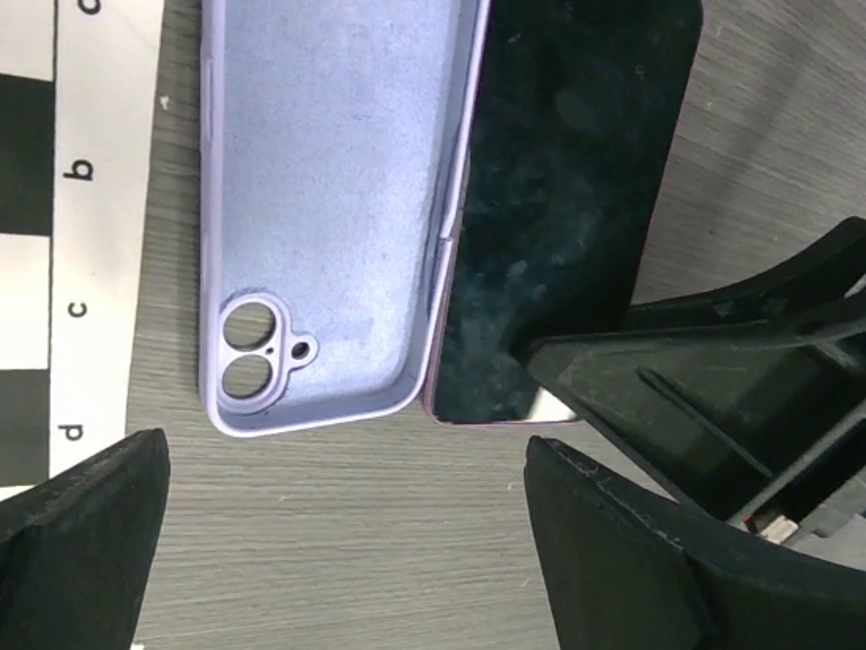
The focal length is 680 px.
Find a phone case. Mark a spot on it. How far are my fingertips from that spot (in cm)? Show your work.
Where the fingertips would meet: at (342, 449), depth ≈ 14.9 cm
Phone case: at (339, 63), depth ≈ 18.2 cm
Forward = object depth - fingertip depth = 18.2 - 14.9 = 3.3 cm
Right of the fingertips ≈ -0.1 cm
Down from the fingertips ≈ -9.9 cm
Distance = √(forward² + right² + down²) = √(3.3² + (-0.1)² + (-9.9)²) = 10.4 cm
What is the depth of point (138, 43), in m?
0.16
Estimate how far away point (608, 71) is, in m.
0.21
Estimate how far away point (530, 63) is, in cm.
19.9
